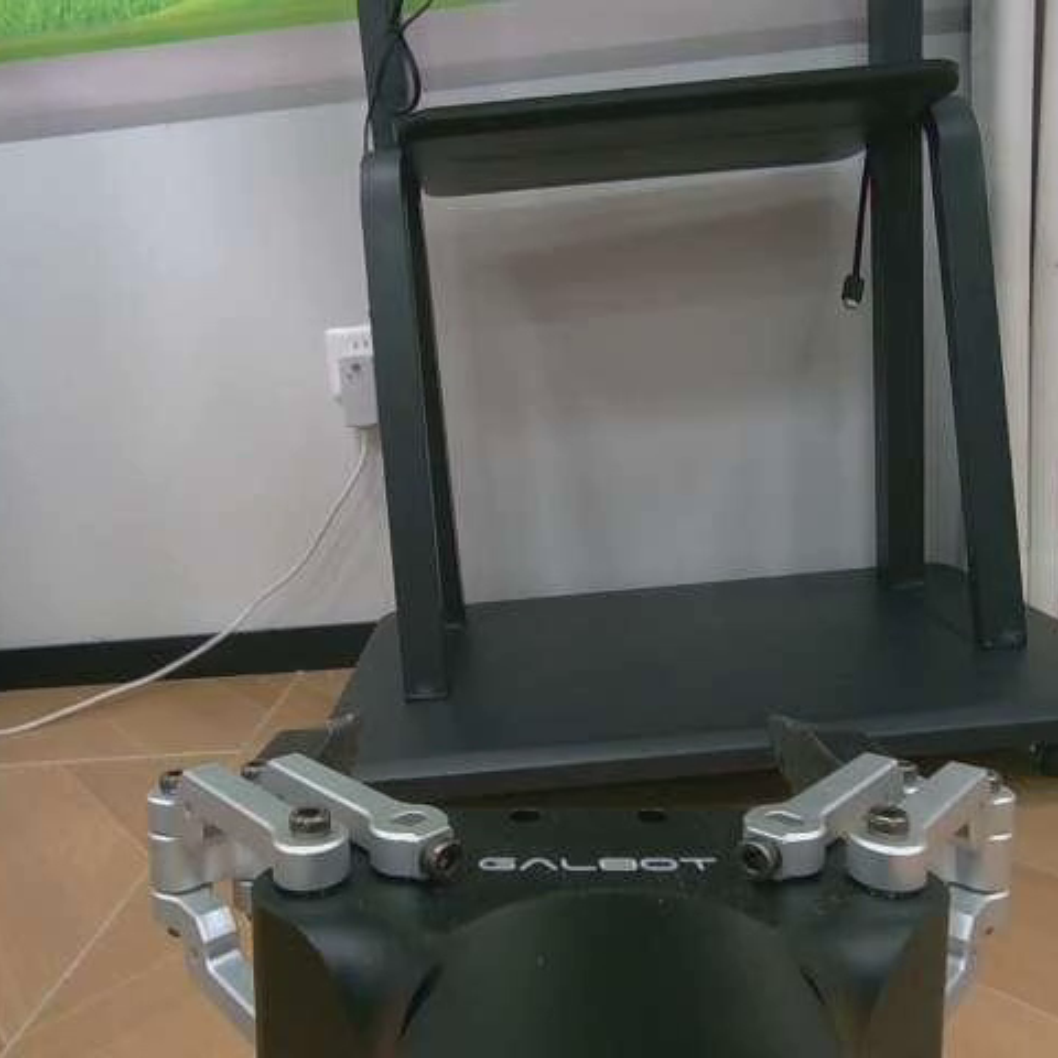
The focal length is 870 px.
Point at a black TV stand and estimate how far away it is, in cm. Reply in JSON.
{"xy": [929, 660], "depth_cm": 77.3}
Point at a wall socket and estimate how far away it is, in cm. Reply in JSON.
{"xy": [347, 342], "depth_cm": 105.6}
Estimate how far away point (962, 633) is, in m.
0.82
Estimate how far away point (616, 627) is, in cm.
93.8
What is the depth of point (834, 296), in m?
1.03
